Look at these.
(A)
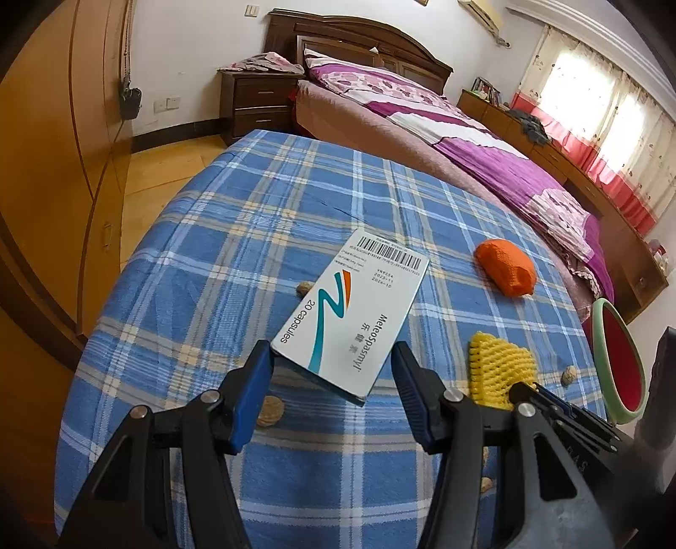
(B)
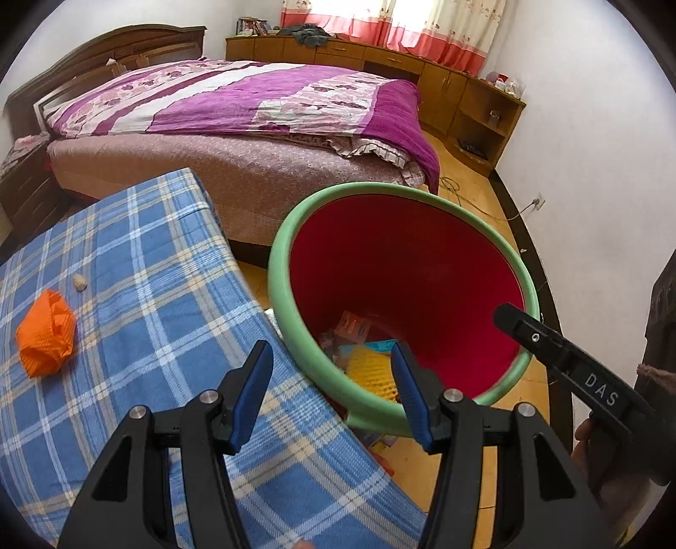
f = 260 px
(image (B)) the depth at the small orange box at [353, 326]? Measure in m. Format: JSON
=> {"value_m": 0.394}
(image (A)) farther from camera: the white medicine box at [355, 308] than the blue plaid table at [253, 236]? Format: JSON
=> {"value": false}
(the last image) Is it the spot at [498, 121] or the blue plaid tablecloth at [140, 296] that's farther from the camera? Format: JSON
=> {"value": "spot at [498, 121]"}
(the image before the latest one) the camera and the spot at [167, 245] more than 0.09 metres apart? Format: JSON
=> {"value": true}
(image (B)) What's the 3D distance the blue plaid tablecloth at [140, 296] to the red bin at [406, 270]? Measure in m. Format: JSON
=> {"value_m": 0.317}
